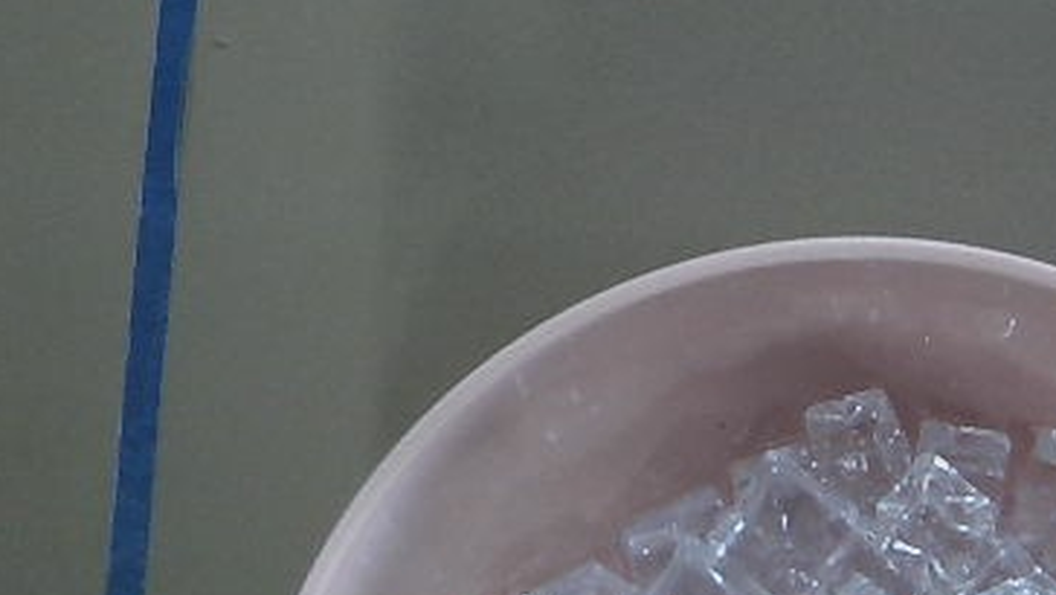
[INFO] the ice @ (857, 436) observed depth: 28.2 centimeters
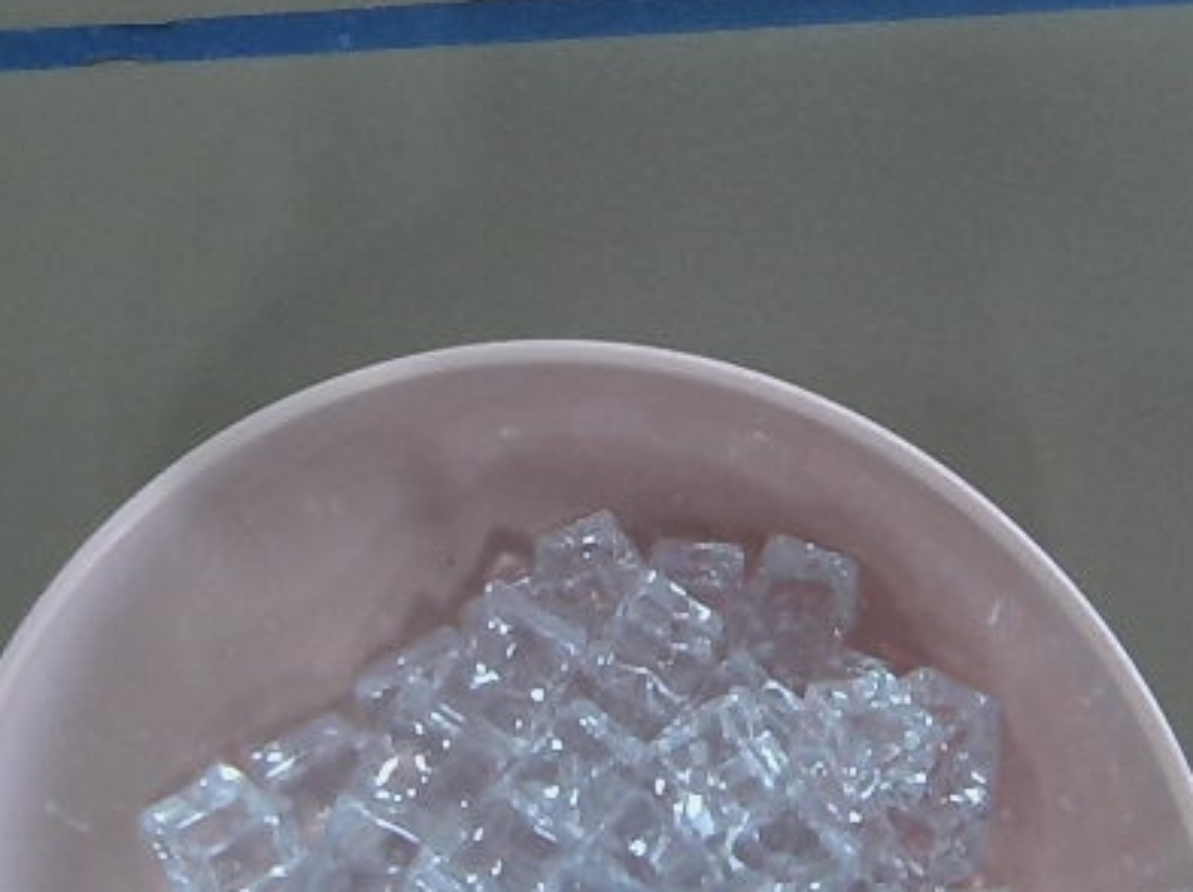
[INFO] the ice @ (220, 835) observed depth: 27.5 centimeters
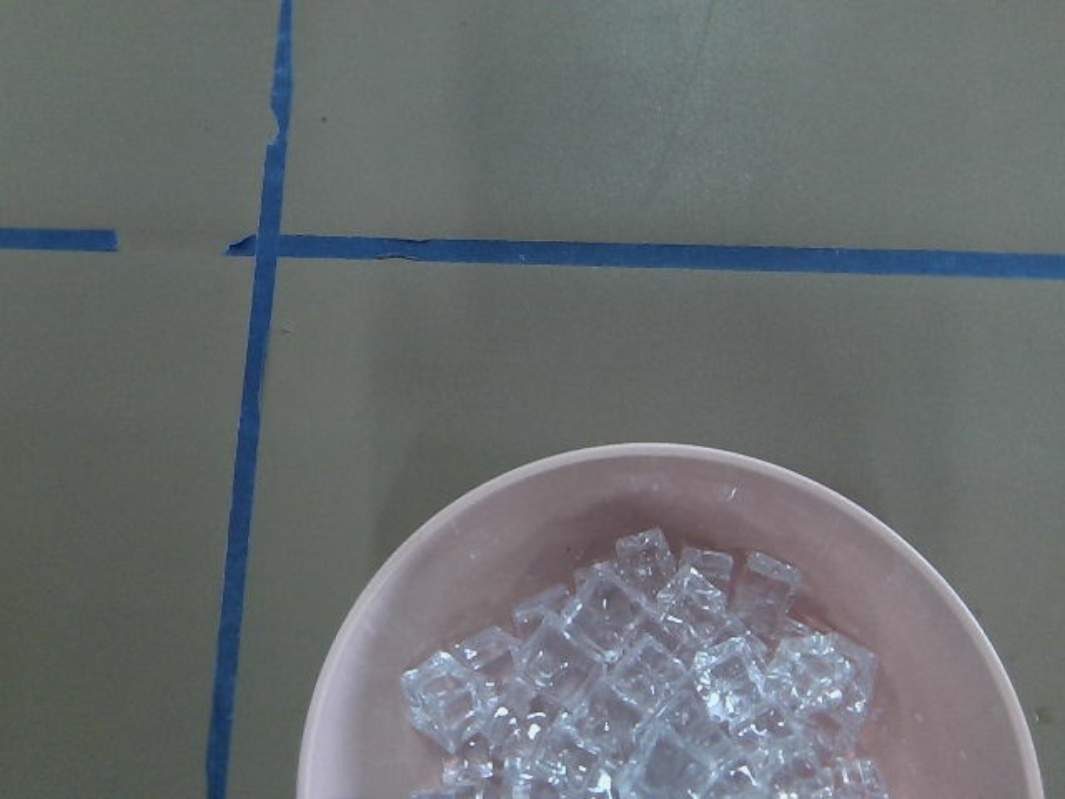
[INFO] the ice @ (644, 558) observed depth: 28.5 centimeters
